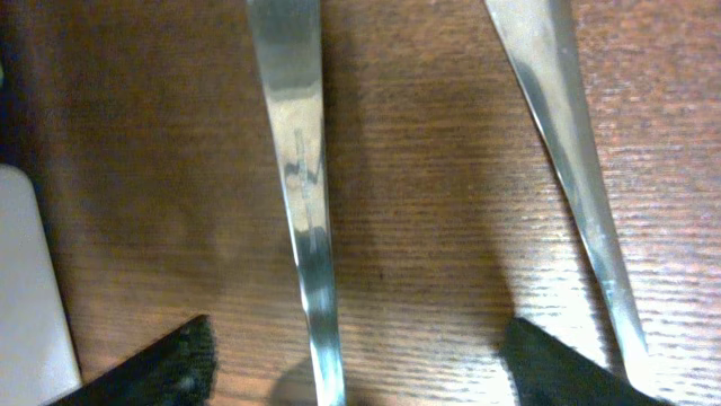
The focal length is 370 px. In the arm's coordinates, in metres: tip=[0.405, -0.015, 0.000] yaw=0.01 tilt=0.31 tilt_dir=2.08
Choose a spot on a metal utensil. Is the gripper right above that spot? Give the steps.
Metal utensil: pixel (284, 18)
Going straight down, the gripper lands at: (361, 319)
Error right in the image ≈ -0.019 m
Error up in the image ≈ 0.081 m
Image right, in the arm's axes = (cos(yaw), sin(yaw)) = (cos(0.01), sin(0.01)) = (1.000, 0.010)
Image up, in the arm's axes = (-sin(yaw), cos(yaw)) = (-0.010, 1.000)
Move = error right × image right + error up × image up = -0.019 × (1.000, 0.010) + 0.081 × (-0.010, 1.000) = (-0.020, 0.081) m
New position = tip + move = (0.405, -0.015) + (-0.020, 0.081) = (0.385, 0.066) m
Distance to move = √((-0.020)² + 0.081²) = 0.083 m
Lined up (within 0.02 m)? 0.083 ≥ 0.02, so no
